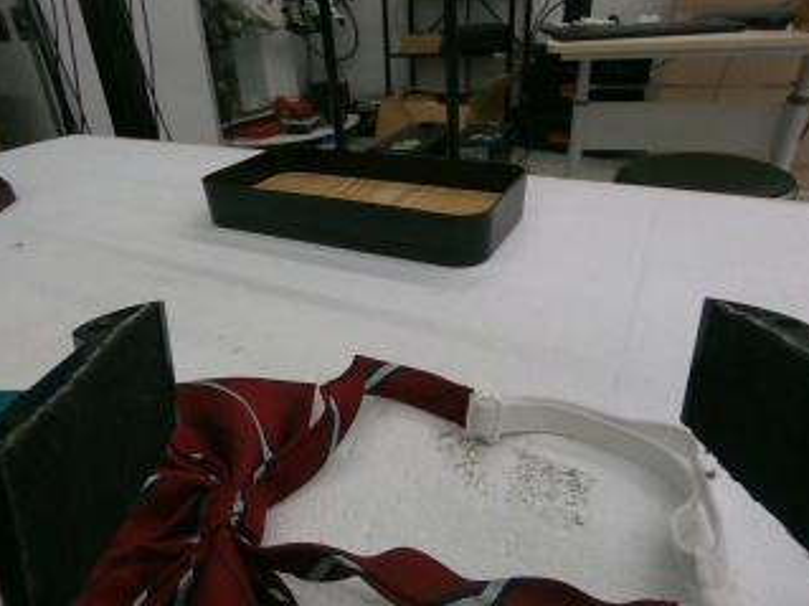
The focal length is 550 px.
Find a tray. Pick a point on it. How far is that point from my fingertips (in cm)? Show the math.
Where the fingertips would meet: pixel (413, 332), depth ≈ 11.2 cm
Tray: pixel (376, 209), depth ≈ 29.9 cm
Forward = object depth - fingertip depth = 29.9 - 11.2 = 18.7 cm
Right of the fingertips ≈ -0.5 cm
Down from the fingertips ≈ -5.6 cm
Straight-line distance = sqrt(forward^2 + right^2 + down^2) = sqrt(18.7^2 + (-0.5)^2 + (-5.6)^2) = 19.5 cm
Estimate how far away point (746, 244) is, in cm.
29.7
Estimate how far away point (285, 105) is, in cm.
280.7
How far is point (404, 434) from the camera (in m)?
0.187
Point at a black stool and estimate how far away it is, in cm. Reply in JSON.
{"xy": [724, 173], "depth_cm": 106.6}
